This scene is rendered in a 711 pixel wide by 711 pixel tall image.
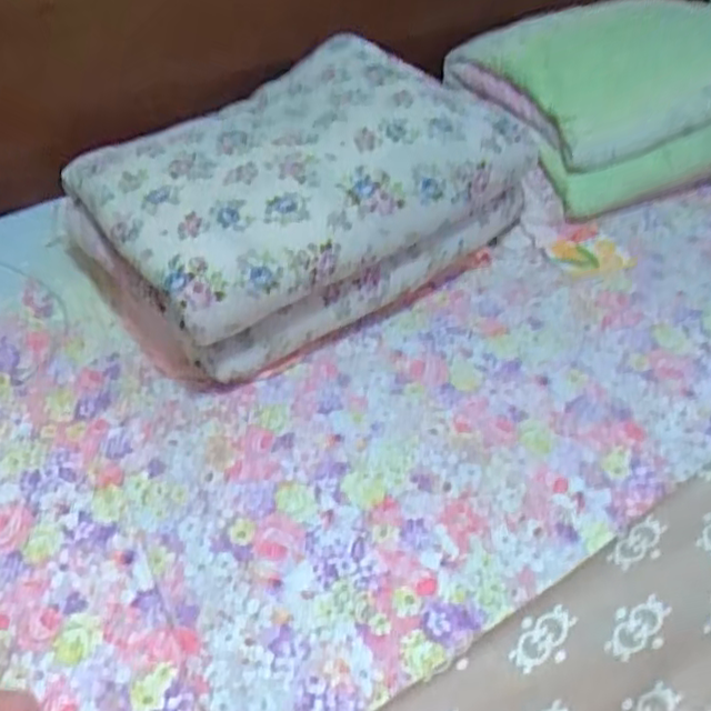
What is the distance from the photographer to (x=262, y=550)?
802 millimetres

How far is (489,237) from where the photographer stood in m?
1.226

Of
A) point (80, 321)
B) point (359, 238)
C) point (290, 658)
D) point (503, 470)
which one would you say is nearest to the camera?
point (290, 658)

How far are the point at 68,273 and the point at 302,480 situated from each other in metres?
0.592

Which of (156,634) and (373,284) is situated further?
(373,284)

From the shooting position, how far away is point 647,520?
813mm

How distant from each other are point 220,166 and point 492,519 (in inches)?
24.15

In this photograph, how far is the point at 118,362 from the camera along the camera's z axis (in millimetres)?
1061

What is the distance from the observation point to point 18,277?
1201 millimetres

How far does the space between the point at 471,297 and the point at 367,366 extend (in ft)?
0.711

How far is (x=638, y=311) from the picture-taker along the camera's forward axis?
3.516 feet

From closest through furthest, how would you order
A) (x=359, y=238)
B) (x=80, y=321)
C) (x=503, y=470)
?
1. (x=503, y=470)
2. (x=359, y=238)
3. (x=80, y=321)

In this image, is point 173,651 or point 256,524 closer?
point 173,651

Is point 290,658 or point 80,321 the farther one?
point 80,321

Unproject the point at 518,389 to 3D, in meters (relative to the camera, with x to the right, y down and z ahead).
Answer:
(0.221, 0.046, 0.994)

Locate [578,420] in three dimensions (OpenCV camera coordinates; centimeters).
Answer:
(28.7, 8.4, 94.1)

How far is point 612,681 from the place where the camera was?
2.246ft

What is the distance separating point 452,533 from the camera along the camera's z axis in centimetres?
82.1

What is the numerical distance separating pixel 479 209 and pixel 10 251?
0.796 meters

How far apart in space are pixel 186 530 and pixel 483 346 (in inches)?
19.51

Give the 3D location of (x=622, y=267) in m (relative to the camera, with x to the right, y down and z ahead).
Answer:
(0.429, -0.142, 1.175)

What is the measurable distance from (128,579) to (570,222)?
914 mm

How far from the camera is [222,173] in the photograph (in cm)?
101.2
